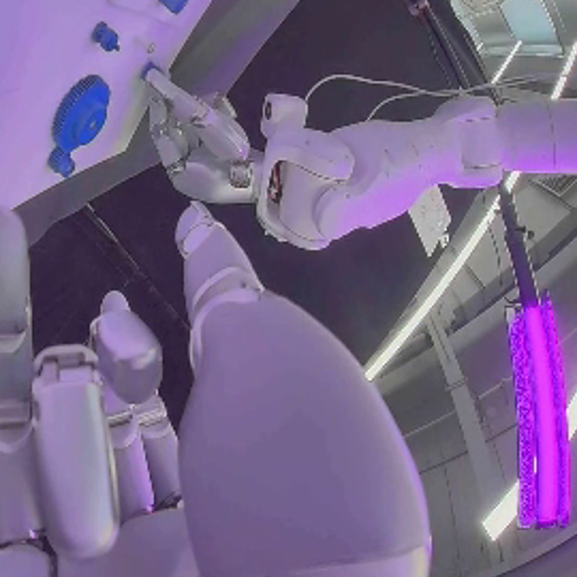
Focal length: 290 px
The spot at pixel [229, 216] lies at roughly 964 millimeters from the camera.
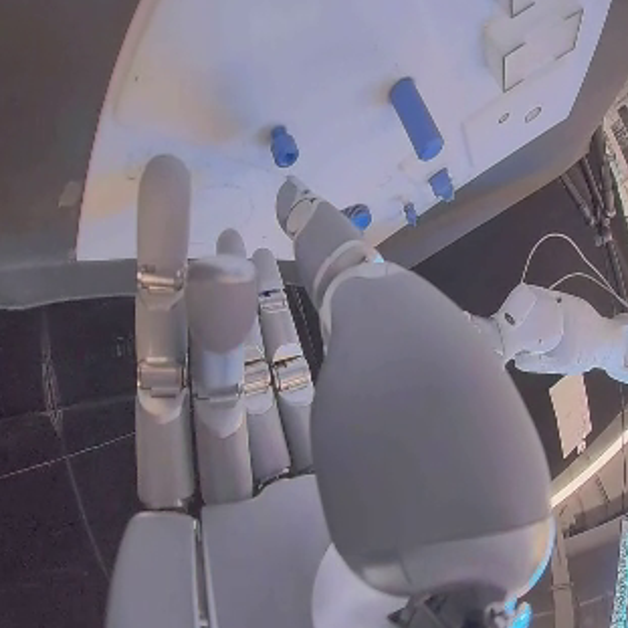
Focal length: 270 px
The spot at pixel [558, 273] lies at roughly 605 millimeters from the camera.
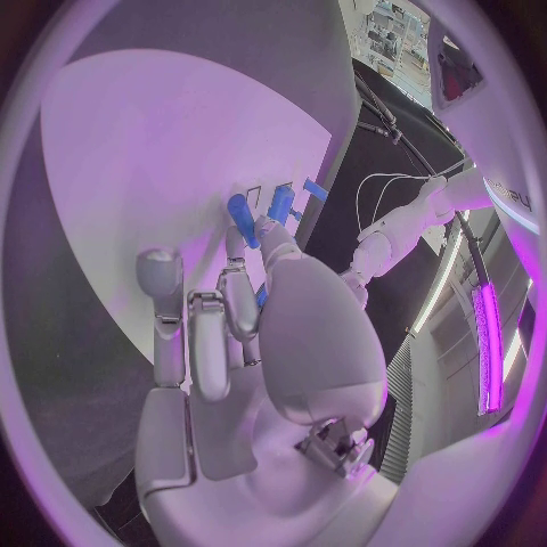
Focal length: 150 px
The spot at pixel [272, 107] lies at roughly 98 millimeters from the camera.
